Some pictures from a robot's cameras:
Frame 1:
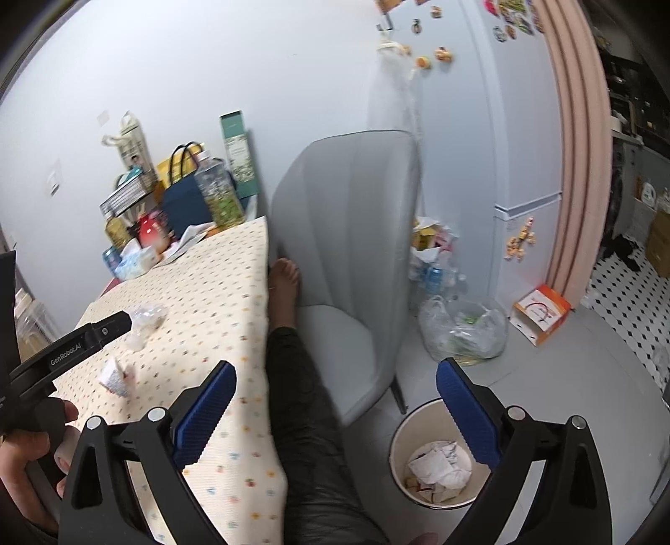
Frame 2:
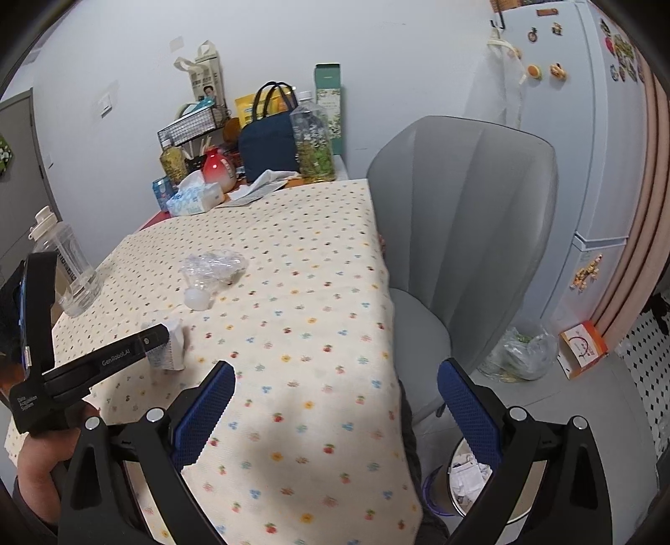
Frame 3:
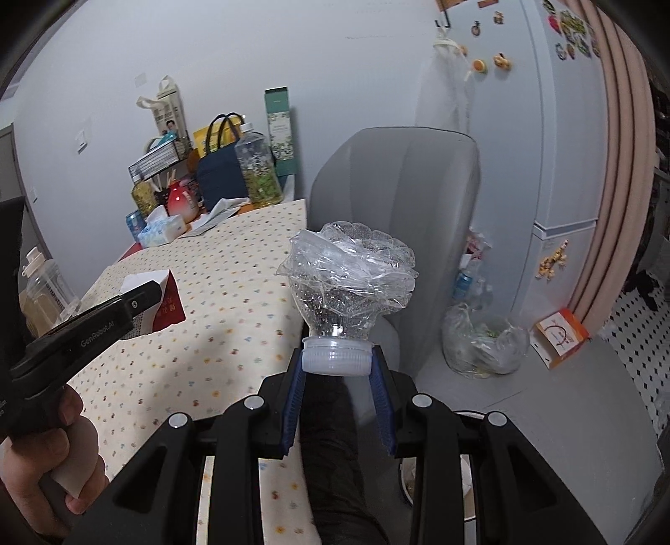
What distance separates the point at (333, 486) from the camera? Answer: about 24.2 centimeters
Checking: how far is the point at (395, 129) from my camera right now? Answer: about 51.2 centimeters
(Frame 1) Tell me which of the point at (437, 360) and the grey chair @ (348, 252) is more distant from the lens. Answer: the point at (437, 360)
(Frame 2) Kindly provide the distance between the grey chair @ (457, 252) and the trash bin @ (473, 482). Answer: about 59.4 centimeters
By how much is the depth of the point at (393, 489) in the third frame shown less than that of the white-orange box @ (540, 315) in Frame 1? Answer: 22.6 centimeters
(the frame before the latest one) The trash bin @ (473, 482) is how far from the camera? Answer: about 45.0 centimeters
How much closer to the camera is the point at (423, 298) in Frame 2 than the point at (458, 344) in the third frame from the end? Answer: 23.7 centimeters
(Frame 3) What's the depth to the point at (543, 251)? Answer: about 65.4 centimeters
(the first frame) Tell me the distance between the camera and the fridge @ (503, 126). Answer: about 52.0 centimeters
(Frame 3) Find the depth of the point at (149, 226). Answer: about 59.0 centimeters
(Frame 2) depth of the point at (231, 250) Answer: about 38.1 centimeters
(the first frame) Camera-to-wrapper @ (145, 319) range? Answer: about 33.2 centimeters
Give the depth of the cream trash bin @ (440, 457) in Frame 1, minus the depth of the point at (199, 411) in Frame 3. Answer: 32.7 centimeters
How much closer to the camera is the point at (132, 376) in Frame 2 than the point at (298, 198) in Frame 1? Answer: 44.4 centimeters
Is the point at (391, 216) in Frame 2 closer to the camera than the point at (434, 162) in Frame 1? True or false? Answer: true
